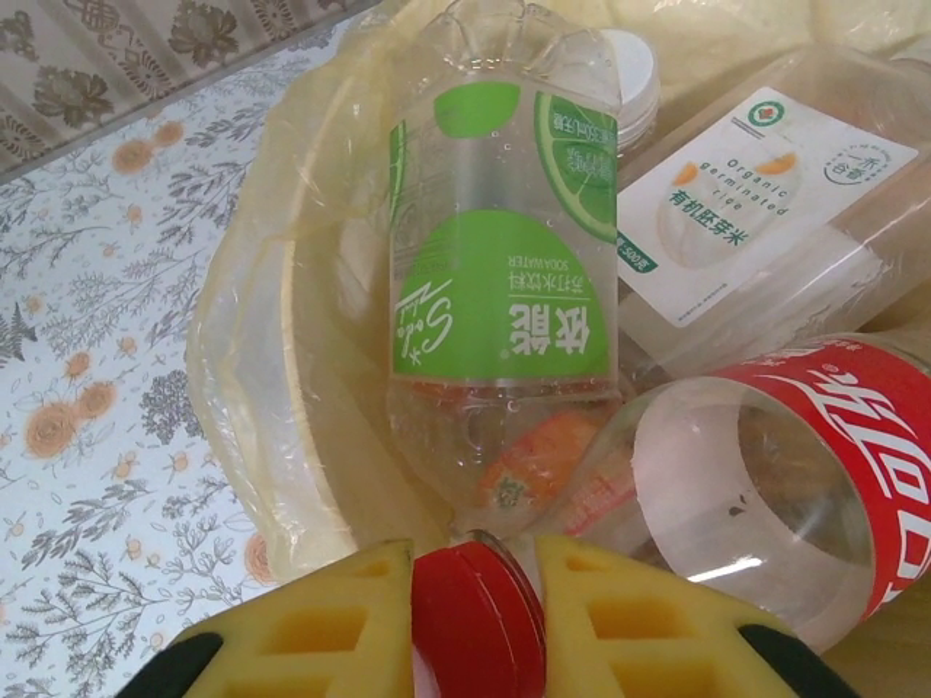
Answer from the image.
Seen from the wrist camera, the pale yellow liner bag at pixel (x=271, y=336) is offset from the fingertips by 0.047 m left.
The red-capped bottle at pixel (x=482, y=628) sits 0.018 m from the gripper's fingertips.
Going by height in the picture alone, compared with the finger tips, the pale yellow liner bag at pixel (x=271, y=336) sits higher.
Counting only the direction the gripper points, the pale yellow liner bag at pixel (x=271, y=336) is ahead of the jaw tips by 0.052 m.
